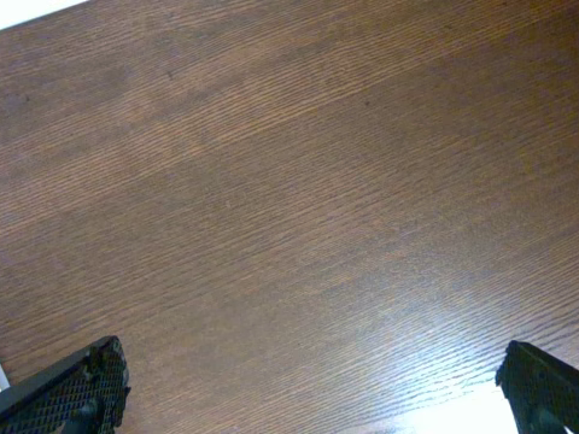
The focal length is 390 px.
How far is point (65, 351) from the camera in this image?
0.314 metres

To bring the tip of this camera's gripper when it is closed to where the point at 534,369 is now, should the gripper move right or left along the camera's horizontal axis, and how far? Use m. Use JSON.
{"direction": "right", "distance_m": 0.046}

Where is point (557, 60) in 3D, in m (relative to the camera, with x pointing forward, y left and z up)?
(0.335, -0.242, 0.141)

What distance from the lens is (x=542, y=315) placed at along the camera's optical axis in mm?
324

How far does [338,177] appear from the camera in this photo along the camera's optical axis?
0.325 meters

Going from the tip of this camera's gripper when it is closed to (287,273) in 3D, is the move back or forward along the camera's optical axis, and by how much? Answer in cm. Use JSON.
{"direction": "forward", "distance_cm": 22.6}

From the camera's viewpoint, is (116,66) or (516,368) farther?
(116,66)

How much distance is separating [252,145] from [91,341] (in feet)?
0.658

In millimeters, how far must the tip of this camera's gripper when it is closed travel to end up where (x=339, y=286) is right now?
230

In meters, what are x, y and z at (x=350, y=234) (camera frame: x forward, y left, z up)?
(0.323, -0.051, -0.015)

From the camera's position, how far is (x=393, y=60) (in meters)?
0.331

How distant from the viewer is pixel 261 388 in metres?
0.316

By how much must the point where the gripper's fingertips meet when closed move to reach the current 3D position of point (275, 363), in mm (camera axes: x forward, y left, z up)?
(222, 16, -84)

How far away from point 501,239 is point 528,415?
279mm

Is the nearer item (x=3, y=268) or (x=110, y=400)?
(x=110, y=400)

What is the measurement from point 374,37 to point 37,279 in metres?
0.337

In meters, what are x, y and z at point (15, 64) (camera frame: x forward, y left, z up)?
(0.323, 0.218, 0.122)

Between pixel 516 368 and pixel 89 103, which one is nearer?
pixel 516 368

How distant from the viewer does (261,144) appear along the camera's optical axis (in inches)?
12.78

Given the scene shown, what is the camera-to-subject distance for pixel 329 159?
32.5 centimetres

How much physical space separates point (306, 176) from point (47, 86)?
8.65 inches

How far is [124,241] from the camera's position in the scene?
31.8 centimetres

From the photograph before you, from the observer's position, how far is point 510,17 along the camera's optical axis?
33.5 cm

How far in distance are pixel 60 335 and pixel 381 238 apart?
0.872 ft

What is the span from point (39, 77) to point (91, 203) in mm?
109
